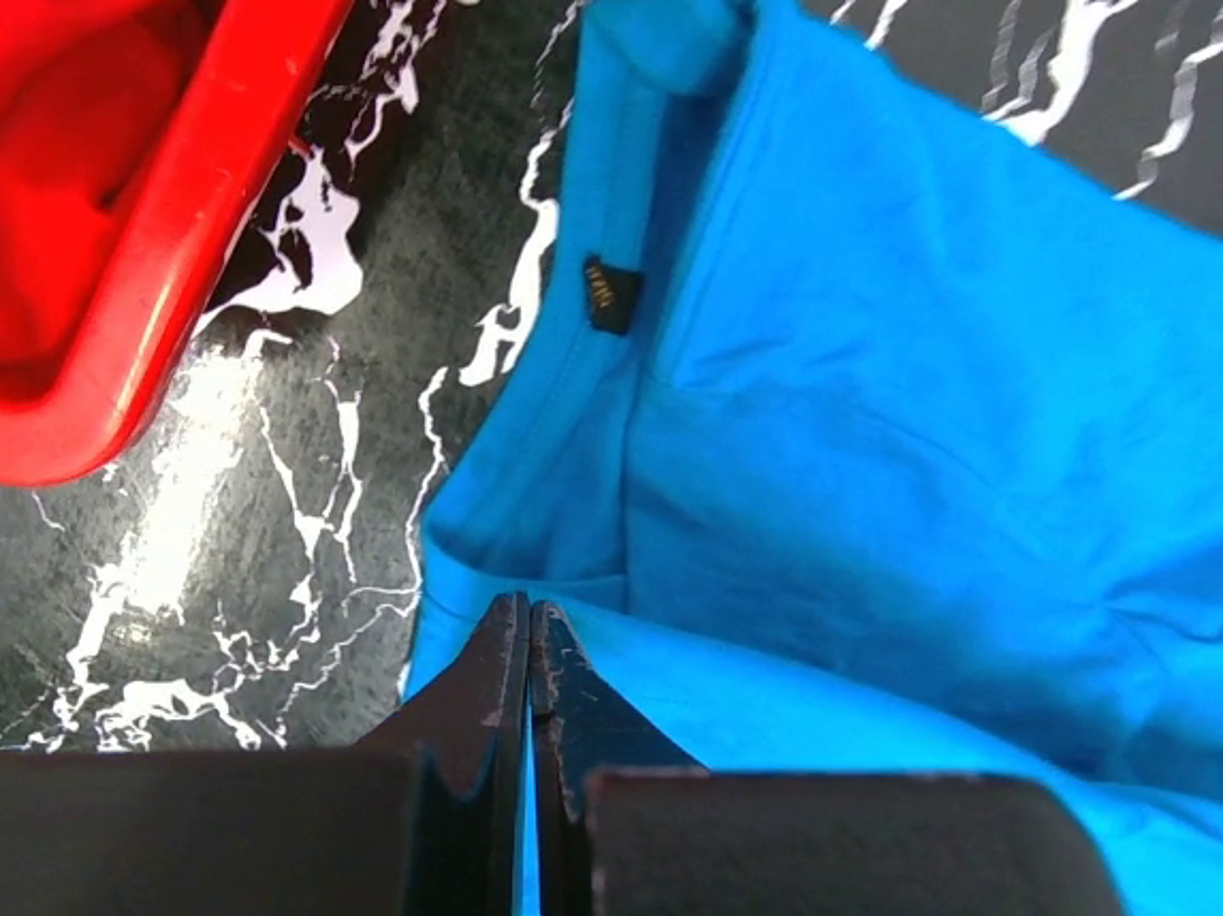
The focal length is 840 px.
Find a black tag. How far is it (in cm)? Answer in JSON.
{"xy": [613, 289], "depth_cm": 22.1}
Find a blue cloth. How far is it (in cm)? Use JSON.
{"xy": [874, 507], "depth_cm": 24.5}
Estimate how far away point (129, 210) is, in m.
0.13
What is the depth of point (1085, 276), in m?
0.23
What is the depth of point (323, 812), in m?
0.04
